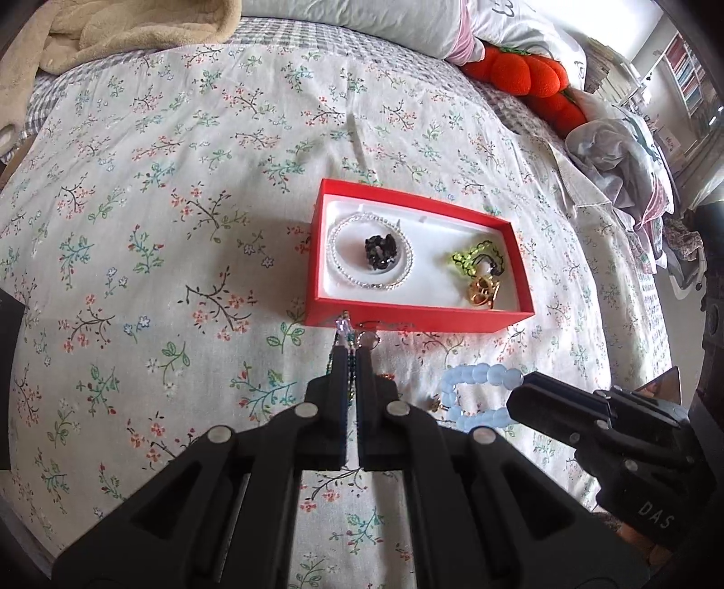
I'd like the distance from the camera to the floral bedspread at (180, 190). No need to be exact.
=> 21 cm.
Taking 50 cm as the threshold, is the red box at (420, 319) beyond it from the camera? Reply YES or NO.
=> NO.
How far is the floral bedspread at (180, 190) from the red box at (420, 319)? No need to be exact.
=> 23 cm.
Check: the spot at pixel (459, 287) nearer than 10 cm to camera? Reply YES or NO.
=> NO.
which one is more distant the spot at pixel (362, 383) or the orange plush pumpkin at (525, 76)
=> The orange plush pumpkin at (525, 76).
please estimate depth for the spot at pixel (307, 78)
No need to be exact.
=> 30 cm.
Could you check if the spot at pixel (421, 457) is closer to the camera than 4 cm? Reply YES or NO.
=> NO.
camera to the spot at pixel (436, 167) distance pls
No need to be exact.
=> 32 cm.
